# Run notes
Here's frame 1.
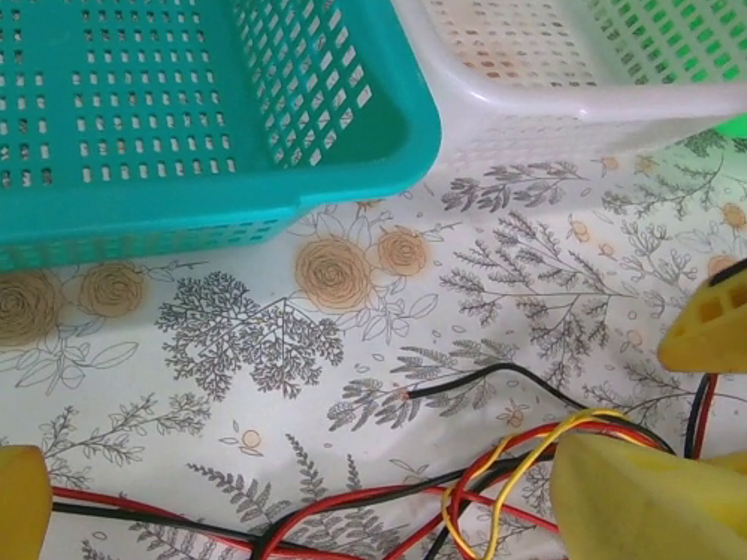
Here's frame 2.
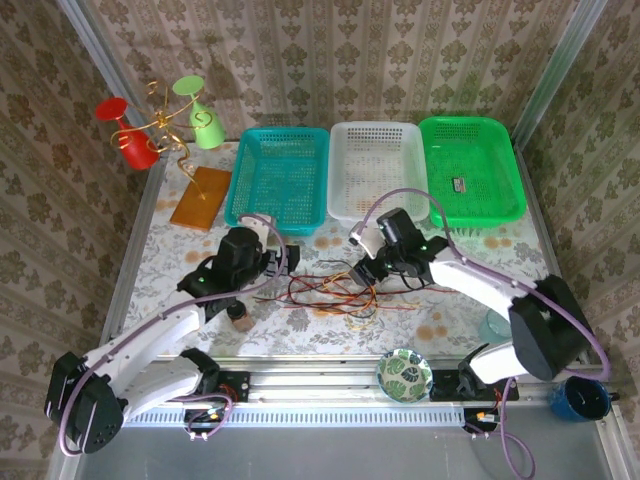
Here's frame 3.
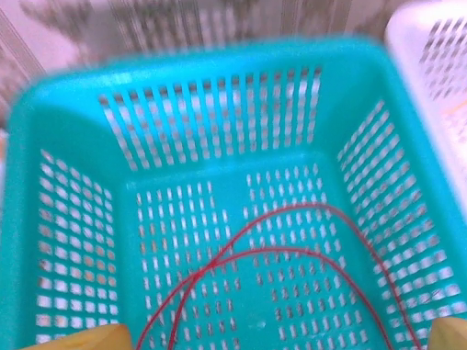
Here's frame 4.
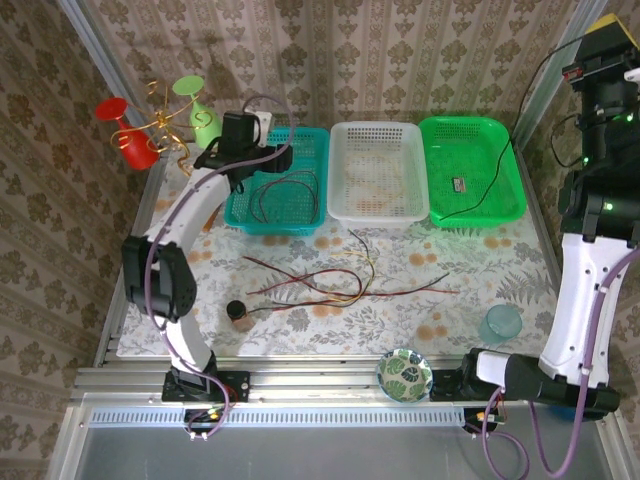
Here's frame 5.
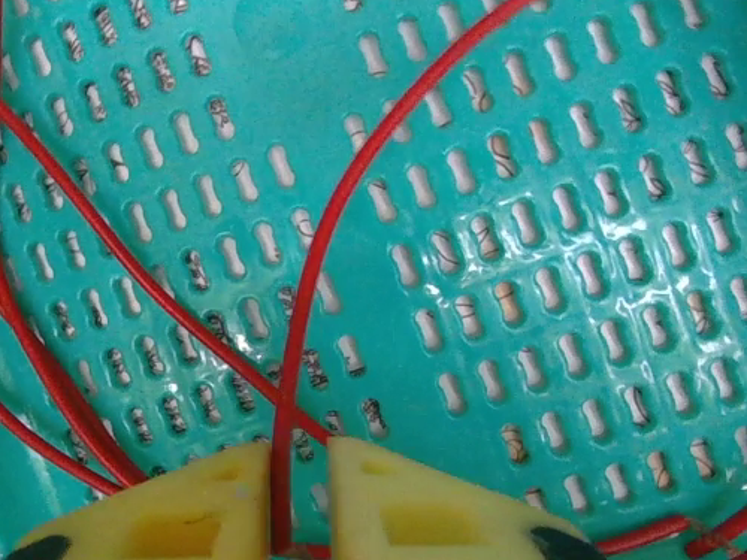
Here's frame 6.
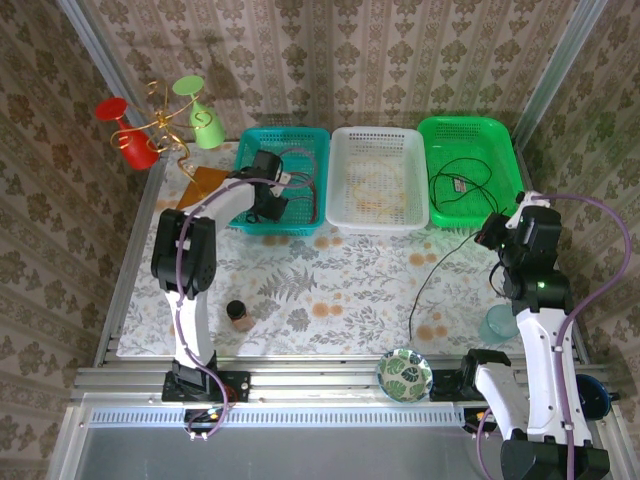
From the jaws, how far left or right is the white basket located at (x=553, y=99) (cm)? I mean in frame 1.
right: 10.2 cm

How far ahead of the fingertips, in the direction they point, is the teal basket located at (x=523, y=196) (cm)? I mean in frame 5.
about 4.8 cm

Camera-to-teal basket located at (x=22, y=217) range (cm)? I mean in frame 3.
about 19.8 cm

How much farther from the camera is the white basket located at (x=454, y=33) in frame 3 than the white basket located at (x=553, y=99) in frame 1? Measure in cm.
7.6 cm

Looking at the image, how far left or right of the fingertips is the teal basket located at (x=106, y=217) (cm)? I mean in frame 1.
left: 5.2 cm

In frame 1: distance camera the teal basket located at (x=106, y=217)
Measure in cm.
about 16.0 cm

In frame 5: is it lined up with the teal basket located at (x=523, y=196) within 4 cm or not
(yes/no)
no

